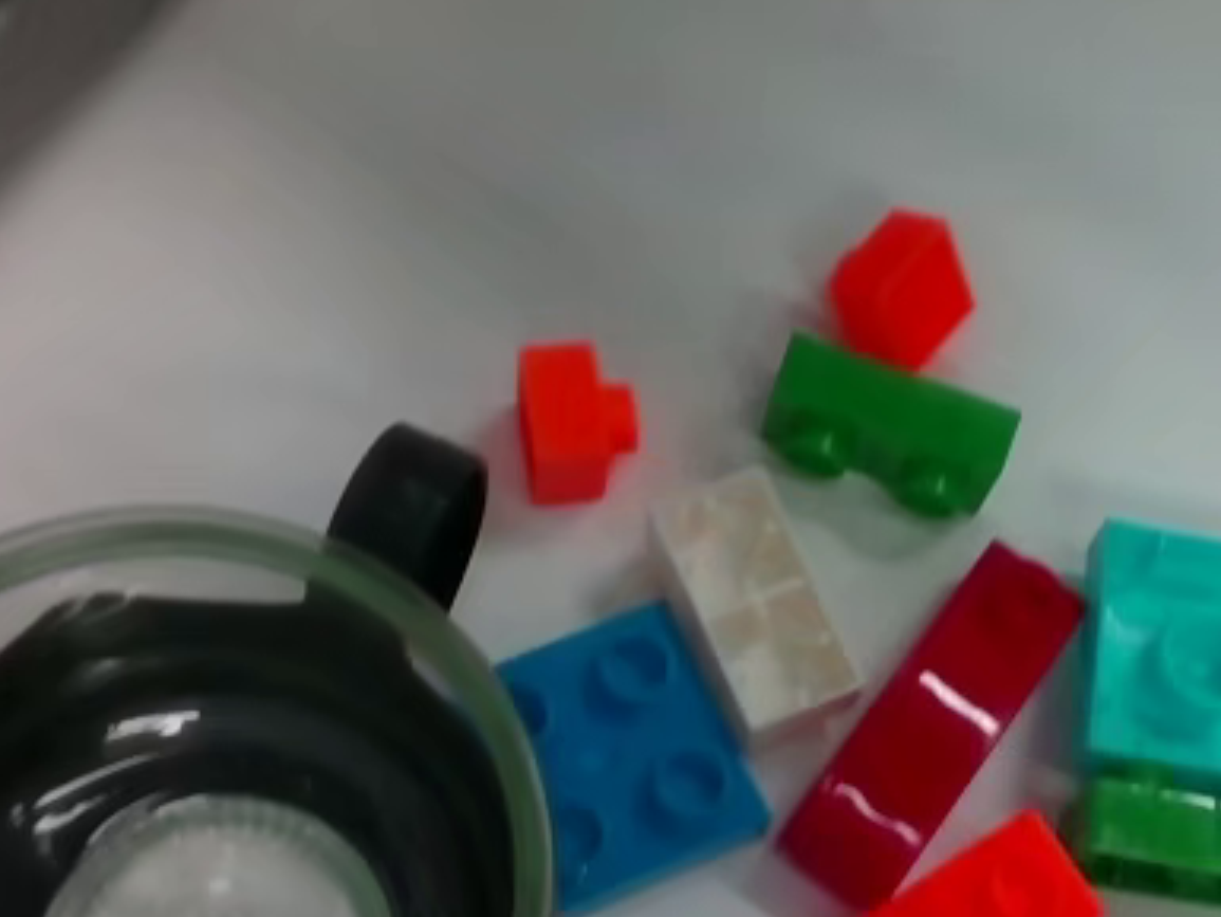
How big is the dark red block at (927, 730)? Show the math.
True size: about 4.9 cm
Edges: (821, 884), (1042, 566)
Size in the image = sqrt((1042 - 821)^2 + (884 - 566)^2) = 387 px
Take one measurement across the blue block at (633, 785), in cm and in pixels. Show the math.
True size: about 3.1 cm
Edges: (571, 637), (670, 871)
Size in the image = sqrt((670 - 571)^2 + (871 - 637)^2) = 254 px
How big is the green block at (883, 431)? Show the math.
True size: about 3.1 cm
Edges: (771, 391), (998, 472)
Size in the image = sqrt((998 - 771)^2 + (472 - 391)^2) = 241 px
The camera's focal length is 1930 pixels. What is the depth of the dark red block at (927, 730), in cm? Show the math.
Depth = focal length * true size / size in the image = 1930 * 4.9 / 387 = 24.4 cm
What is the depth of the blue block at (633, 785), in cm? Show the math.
Depth = focal length * true size / size in the image = 1930 * 3.1 / 254 = 23.6 cm
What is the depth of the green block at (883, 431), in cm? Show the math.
Depth = focal length * true size / size in the image = 1930 * 3.1 / 241 = 24.8 cm
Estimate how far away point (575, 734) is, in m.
0.228
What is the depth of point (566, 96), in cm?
27.0
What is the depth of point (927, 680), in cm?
23.8
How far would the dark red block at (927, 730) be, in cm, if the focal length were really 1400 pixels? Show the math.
Depth = focal length * true size / size in the image = 1400 * 4.9 / 387 = 17.7 cm
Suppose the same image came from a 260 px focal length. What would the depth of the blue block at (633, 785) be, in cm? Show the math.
Depth = focal length * true size / size in the image = 260 * 3.1 / 254 = 3.2 cm
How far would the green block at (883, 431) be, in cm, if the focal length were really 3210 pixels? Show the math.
Depth = focal length * true size / size in the image = 3210 * 3.1 / 241 = 41.3 cm
